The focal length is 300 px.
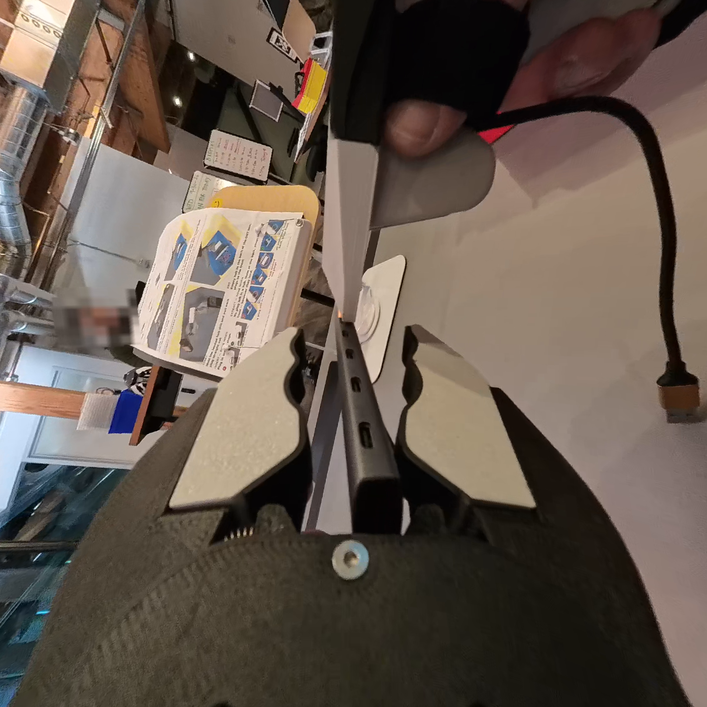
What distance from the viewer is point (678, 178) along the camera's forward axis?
0.20 meters

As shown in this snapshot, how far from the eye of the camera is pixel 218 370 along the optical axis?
1.540 feet

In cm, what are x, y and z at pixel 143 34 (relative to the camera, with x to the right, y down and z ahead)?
(-296.9, -451.2, 420.0)

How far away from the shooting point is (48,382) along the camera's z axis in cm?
316.7

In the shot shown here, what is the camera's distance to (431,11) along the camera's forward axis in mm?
77

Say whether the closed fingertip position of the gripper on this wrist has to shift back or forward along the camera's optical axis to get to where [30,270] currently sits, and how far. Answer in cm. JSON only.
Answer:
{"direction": "forward", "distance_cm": 310.7}

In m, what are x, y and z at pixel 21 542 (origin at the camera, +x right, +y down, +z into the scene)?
(-1.436, 0.817, 1.285)

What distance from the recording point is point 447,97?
0.08 metres

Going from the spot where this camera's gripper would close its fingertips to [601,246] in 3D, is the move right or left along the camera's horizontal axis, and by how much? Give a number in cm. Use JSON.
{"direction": "right", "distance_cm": 19.0}

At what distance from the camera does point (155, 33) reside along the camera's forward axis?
4.98m

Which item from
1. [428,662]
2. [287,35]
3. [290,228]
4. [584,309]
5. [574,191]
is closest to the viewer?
[428,662]

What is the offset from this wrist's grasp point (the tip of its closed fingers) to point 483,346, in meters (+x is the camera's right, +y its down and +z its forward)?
(0.133, 0.003, 0.162)

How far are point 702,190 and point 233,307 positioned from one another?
0.51 m

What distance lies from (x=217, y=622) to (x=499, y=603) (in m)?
0.04

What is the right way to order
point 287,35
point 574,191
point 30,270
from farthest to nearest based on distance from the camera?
point 30,270, point 287,35, point 574,191

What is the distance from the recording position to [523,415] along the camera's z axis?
0.266ft

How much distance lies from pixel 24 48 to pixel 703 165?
4.18 metres

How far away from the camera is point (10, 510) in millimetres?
3104

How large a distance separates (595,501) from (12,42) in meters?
4.26

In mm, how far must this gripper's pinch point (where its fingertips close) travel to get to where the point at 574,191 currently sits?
258

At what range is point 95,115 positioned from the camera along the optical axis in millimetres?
3691

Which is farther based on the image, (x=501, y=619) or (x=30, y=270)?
(x=30, y=270)

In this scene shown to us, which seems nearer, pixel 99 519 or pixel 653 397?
pixel 99 519

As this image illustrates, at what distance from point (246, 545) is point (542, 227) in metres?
0.33

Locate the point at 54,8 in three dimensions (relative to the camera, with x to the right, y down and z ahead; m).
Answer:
(-2.415, -2.786, 2.394)

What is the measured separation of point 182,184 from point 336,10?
5389mm
